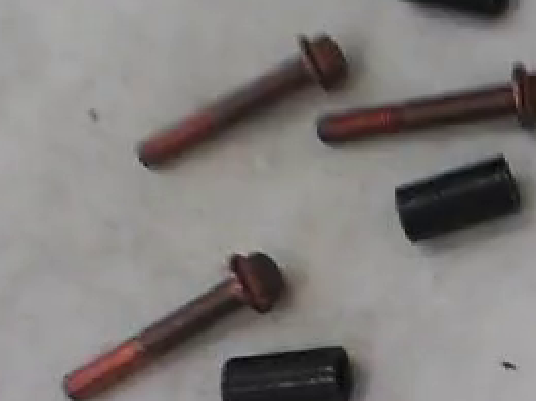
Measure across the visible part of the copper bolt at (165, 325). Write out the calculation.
Actual size ≈ 7.1 cm
Opposite edges: (68, 374), (278, 269)
Apparent size = √((278 − 68)² + (374 − 269)²) = 235 px
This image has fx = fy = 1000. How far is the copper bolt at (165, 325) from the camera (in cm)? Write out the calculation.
Depth = focal length × actual size ÷ apparent size = 1000 × 7.1 ÷ 235 = 30.2 cm
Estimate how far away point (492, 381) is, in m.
0.275
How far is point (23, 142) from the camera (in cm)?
33.4
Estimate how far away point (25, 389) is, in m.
0.305
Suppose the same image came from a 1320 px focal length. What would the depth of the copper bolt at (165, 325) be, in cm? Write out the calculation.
Depth = focal length × actual size ÷ apparent size = 1320 × 7.1 ÷ 235 = 39.9 cm
